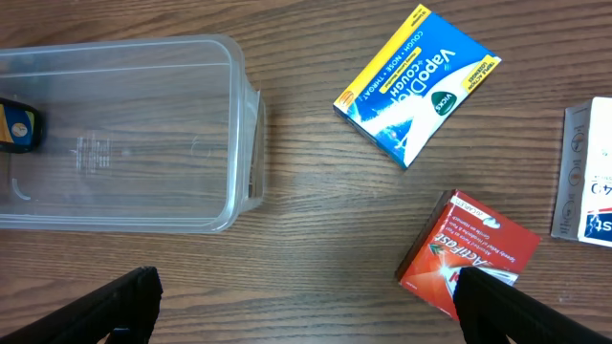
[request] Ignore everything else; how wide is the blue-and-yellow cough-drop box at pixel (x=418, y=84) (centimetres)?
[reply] 7.6 centimetres
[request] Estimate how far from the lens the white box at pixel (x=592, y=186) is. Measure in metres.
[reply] 0.218 metres
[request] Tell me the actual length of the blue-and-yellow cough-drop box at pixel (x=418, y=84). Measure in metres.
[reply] 0.112 metres
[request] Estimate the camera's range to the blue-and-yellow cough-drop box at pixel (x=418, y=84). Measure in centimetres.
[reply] 24.9 centimetres
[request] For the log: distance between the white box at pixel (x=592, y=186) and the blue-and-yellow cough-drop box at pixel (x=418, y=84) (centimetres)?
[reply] 14.2 centimetres
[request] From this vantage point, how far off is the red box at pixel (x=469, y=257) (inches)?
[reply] 9.1 inches
